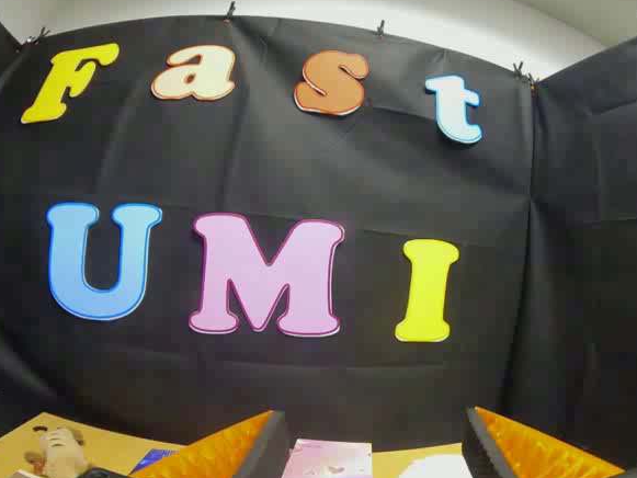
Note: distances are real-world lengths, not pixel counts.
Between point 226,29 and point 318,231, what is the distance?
787 mm

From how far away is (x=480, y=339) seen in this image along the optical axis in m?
0.921

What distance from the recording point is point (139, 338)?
77.9 cm

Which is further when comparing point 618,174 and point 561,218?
point 561,218

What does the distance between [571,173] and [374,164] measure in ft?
2.035

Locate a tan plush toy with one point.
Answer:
[57,452]

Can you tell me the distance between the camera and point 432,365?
0.883 meters

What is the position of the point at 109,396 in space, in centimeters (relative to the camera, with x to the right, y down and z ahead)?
(-58.0, 44.5, 74.9)

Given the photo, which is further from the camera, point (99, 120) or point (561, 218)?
point (561, 218)

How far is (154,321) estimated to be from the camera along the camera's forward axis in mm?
790

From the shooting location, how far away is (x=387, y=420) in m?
0.837

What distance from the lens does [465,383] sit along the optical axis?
89.6cm

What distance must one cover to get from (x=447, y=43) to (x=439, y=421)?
1.479 meters

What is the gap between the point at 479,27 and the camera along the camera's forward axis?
3.792 feet

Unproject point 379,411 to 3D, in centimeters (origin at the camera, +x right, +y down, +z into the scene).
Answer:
(14.7, 52.1, 83.8)

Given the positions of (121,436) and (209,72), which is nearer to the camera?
(121,436)

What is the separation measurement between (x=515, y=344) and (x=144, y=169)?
1.201 m

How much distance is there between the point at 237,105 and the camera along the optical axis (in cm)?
88.0
